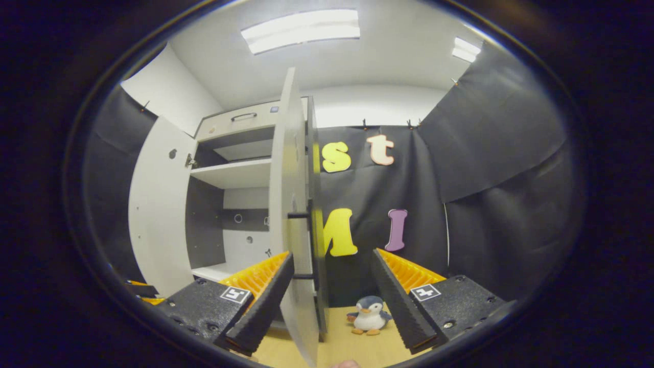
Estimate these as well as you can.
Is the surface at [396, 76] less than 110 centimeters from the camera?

no

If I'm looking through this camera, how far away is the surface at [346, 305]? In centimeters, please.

76.0 centimeters

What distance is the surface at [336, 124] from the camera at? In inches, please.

50.3 inches

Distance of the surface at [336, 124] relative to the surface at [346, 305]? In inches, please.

59.7 inches

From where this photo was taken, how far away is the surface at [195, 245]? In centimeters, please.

46.6 centimeters

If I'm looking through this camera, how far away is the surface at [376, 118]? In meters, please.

1.260 meters

